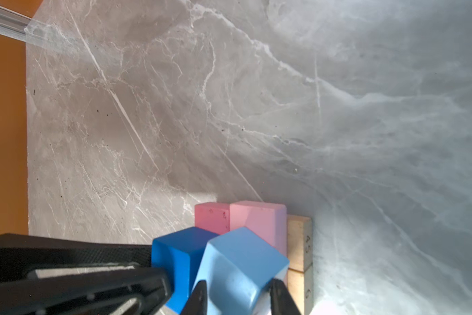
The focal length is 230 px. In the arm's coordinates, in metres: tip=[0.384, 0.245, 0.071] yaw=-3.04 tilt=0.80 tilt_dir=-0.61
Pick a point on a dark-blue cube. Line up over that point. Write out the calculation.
Dark-blue cube: pixel (177, 248)
Going straight down, the gripper lands at: (236, 292)
Gap right in the picture ≈ -0.035 m
Gap up in the picture ≈ 0.011 m
Picture right, in the arm's axes = (cos(yaw), sin(yaw)) = (cos(-3.04), sin(-3.04)) = (-0.995, -0.101)
Picture up, in the arm's axes = (-sin(yaw), cos(yaw)) = (0.101, -0.995)
Move = gap right × picture right + gap up × picture up = -0.035 × (-0.995, -0.101) + 0.011 × (0.101, -0.995) = (0.036, -0.007) m
Target = tip + move = (0.384, 0.245) + (0.036, -0.007) = (0.420, 0.238) m
Distance to move = √(0.036² + (-0.007)²) = 0.037 m
Lined up already (within 0.02 m)? 0.037 ≥ 0.02, so no
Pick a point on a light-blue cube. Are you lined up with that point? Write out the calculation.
Light-blue cube: pixel (241, 261)
Going straight down, the gripper lands at: (236, 292)
Gap right in the picture ≈ 0.001 m
Gap up in the picture ≈ 0.011 m
Picture right, in the arm's axes = (cos(yaw), sin(yaw)) = (cos(-3.04), sin(-3.04)) = (-0.995, -0.101)
Picture up, in the arm's axes = (-sin(yaw), cos(yaw)) = (0.101, -0.995)
Move = gap right × picture right + gap up × picture up = 0.001 × (-0.995, -0.101) + 0.011 × (0.101, -0.995) = (0.000, -0.011) m
Target = tip + move = (0.384, 0.245) + (0.000, -0.011) = (0.384, 0.234) m
Distance to move = √(0.000² + (-0.011)²) = 0.011 m
Lined up (within 0.02 m)? 0.011 < 0.02, so yes
